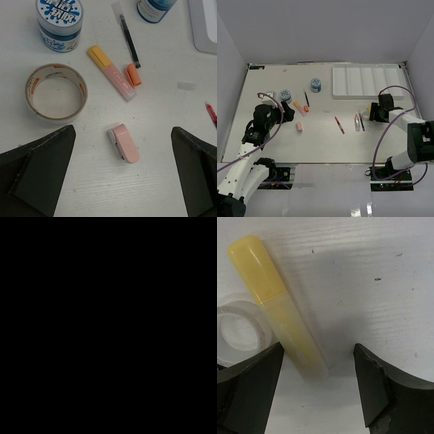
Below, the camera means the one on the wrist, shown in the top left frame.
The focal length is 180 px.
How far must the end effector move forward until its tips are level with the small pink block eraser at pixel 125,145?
Around 0.05 m

